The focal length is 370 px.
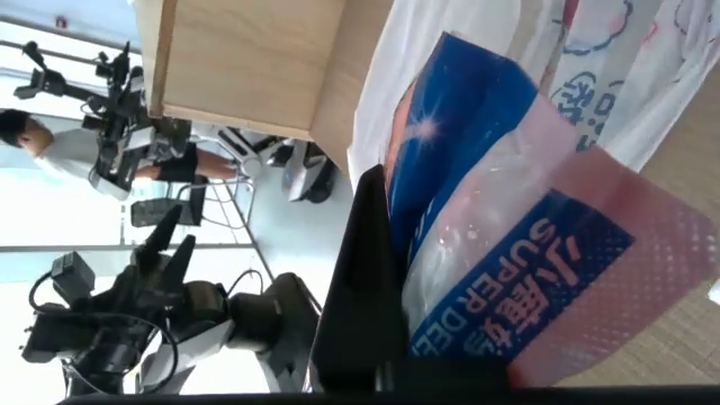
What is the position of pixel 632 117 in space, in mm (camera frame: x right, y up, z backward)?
(188, 58, -252)

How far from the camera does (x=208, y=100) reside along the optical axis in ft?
1.889

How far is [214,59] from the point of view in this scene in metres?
0.548

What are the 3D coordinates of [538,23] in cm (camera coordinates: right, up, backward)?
(15.0, 14.9, -30.7)

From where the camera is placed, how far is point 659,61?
0.248 m

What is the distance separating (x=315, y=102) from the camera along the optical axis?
65.7cm

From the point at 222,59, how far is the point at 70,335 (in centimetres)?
41.3

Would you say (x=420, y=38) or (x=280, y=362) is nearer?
(x=420, y=38)

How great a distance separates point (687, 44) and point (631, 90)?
0.037 metres

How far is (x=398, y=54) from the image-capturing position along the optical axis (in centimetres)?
27.3

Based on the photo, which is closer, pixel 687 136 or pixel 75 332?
pixel 687 136

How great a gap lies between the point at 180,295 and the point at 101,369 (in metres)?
0.121

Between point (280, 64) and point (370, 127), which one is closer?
point (370, 127)

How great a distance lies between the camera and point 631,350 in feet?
0.821

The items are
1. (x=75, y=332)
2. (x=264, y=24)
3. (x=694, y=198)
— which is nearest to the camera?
(x=694, y=198)

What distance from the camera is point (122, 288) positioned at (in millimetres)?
464

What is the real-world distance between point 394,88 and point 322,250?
177.3 cm

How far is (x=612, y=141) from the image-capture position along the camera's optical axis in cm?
25.9

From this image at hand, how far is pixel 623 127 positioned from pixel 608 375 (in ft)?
0.571

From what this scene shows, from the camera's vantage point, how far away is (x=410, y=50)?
272 mm

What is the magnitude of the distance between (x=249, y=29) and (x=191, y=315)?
41.9 centimetres

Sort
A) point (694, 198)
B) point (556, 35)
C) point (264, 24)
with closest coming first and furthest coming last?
1. point (694, 198)
2. point (556, 35)
3. point (264, 24)

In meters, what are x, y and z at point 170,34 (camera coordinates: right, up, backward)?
(-0.260, 0.231, -0.508)
